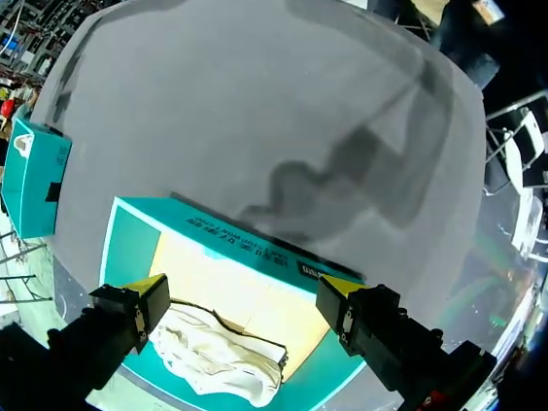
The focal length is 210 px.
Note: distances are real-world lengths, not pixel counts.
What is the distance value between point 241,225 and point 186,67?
0.34m

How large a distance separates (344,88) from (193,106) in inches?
10.93

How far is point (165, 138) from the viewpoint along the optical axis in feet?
1.08

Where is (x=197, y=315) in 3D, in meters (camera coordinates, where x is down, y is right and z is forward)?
(0.194, -0.129, 0.307)

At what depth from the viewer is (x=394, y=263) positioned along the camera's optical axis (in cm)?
31.9

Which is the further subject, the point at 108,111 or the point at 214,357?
the point at 108,111

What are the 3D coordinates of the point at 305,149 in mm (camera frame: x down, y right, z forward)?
(-90, 52, 321)

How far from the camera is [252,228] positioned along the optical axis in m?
0.33

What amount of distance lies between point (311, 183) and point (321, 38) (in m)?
0.31

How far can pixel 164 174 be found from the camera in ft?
1.08

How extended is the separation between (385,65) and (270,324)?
558mm

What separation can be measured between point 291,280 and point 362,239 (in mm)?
179

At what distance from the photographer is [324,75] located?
1.038 ft

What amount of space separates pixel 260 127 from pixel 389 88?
272 millimetres

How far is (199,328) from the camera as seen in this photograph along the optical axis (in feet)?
0.91

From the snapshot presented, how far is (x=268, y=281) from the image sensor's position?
0.615ft

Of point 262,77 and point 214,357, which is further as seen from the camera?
point 262,77

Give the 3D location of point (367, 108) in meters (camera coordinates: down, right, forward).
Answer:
(-0.173, 0.173, 0.315)

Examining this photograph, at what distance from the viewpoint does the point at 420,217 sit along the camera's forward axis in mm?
316

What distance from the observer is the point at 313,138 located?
32.0cm

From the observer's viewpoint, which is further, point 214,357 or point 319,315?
point 319,315
